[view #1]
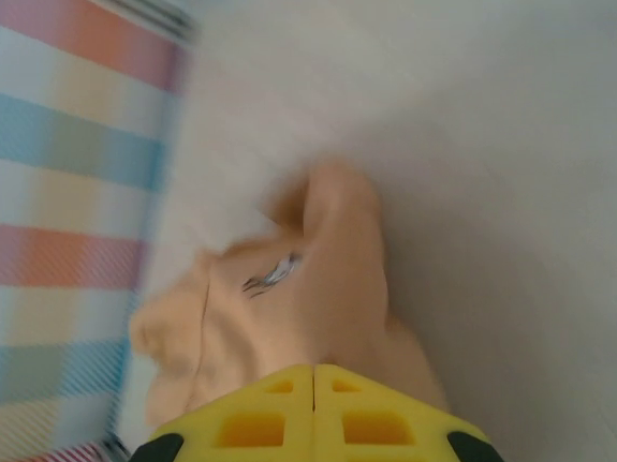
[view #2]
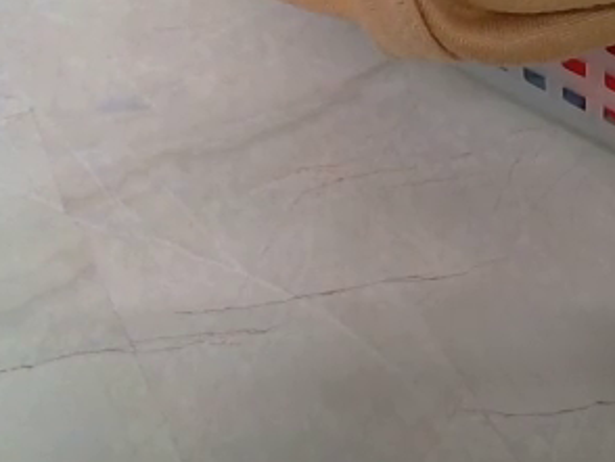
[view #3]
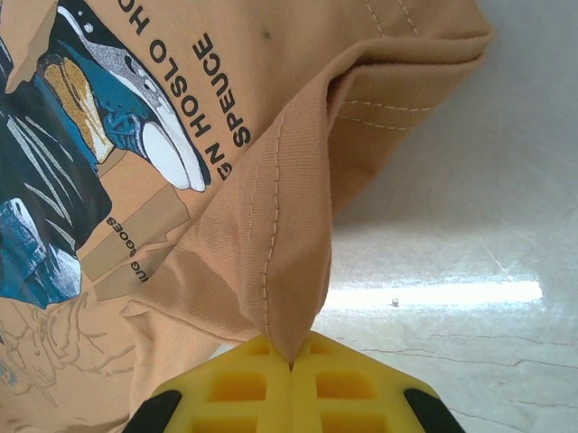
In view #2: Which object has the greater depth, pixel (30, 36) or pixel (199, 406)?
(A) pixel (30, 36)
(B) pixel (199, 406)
A
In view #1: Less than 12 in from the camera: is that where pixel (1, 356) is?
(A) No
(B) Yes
A
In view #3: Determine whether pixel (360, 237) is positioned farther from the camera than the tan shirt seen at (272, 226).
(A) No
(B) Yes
B
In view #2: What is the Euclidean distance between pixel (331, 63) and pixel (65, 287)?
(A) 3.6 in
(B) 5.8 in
A
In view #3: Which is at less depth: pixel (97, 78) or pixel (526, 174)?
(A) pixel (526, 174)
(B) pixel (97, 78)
A
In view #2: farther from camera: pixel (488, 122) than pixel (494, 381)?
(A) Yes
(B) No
A
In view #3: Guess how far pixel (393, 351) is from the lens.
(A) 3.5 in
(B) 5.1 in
B
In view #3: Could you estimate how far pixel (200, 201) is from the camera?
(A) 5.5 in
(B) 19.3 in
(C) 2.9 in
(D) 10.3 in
A
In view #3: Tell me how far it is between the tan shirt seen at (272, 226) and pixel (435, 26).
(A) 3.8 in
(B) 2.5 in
B
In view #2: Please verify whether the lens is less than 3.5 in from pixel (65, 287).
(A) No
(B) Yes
A
